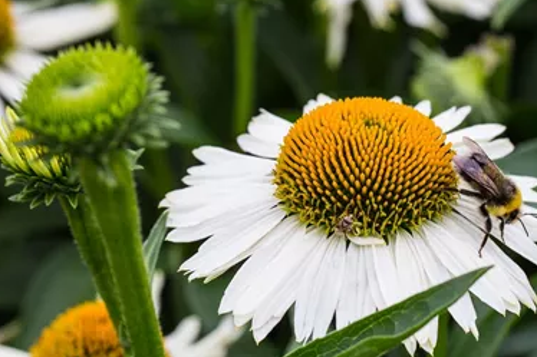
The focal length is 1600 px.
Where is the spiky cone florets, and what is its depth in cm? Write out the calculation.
Position in the image: (95, 102)
Endpoints: (17, 106), (167, 101)
Size in the image = √((167 − 17)² + (106 − 101)²) = 150 px
Physical size ≈ 2.6 cm
Depth = focal length × physical size ÷ size in the image = 1600 × 2.6 ÷ 150 = 27.7 cm
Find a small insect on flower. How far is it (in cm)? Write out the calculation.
Position in the image: (488, 188)
Endpoints: (464, 138), (504, 240)
Size in the image = √((504 − 464)² + (240 − 138)²) = 110 px
Physical size ≈ 2.2 cm
Depth = focal length × physical size ÷ size in the image = 1600 × 2.2 ÷ 110 = 32.0 cm
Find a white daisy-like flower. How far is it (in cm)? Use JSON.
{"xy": [351, 218], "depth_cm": 32.8}
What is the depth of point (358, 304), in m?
0.313
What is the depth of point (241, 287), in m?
0.320
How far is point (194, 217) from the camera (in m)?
0.335
